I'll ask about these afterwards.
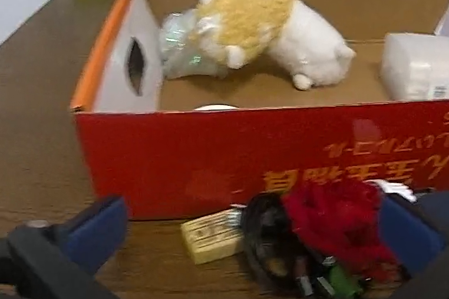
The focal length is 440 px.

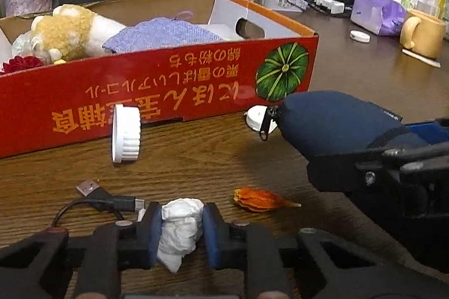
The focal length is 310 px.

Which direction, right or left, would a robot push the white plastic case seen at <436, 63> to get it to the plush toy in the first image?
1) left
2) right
1)
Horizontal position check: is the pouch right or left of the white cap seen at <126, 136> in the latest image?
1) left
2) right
2)
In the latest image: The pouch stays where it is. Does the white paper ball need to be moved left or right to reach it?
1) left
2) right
2)
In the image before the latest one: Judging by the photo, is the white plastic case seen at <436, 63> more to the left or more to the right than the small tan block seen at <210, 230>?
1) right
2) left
1)
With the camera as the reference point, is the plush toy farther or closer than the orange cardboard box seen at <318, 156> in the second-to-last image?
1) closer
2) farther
2)
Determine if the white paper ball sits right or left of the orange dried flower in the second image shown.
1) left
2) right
1)
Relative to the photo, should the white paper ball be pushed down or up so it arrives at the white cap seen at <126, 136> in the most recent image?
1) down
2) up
2)
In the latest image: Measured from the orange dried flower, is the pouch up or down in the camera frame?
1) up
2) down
1)
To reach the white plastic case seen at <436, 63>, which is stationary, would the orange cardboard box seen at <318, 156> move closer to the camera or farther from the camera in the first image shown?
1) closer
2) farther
2)
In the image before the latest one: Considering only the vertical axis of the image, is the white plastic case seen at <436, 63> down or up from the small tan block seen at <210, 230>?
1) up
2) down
1)
